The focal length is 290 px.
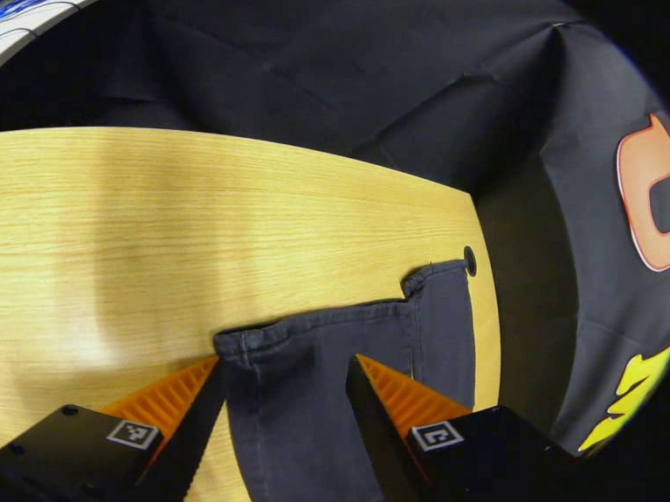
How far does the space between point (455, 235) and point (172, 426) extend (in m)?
0.458

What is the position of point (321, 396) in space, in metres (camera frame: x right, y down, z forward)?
(-0.006, 0.123, 0.183)

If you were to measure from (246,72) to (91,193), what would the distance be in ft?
1.829

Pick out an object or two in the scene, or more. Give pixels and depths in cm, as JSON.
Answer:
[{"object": "leg cuffs", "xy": [340, 327], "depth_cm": 21.1}, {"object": "light wooden table", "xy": [86, 222], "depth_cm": 10.6}]

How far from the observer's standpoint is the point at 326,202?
0.778 feet

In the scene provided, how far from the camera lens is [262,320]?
0.171m

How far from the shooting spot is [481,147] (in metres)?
0.553

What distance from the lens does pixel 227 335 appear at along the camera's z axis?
14.8 cm

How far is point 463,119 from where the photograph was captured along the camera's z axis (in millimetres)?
535

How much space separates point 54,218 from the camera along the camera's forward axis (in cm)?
9.2

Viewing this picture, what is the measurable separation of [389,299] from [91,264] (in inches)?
9.69

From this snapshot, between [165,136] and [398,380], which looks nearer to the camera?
[398,380]

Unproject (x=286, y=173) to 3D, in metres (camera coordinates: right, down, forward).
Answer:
(-0.037, -0.071, 0.214)

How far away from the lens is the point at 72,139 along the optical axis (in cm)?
10.0

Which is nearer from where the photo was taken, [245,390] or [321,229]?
[245,390]

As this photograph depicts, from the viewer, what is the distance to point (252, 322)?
0.543 ft

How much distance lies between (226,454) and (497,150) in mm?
725

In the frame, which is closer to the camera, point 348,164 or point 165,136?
point 165,136
